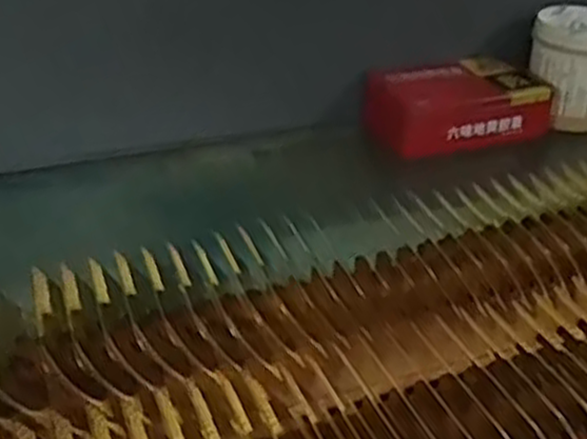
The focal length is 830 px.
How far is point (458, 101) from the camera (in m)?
0.791
